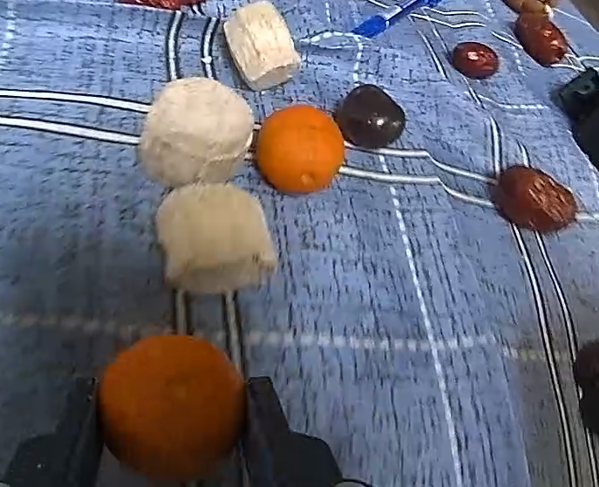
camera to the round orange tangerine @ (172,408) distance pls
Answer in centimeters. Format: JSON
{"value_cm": 10.1}

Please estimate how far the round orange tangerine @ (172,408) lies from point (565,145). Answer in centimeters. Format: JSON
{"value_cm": 27.4}

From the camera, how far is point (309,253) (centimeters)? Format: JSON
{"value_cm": 18.4}

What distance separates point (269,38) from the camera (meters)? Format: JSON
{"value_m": 0.202}

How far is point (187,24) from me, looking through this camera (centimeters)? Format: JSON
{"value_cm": 21.5}

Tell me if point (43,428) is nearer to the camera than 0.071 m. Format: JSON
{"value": false}

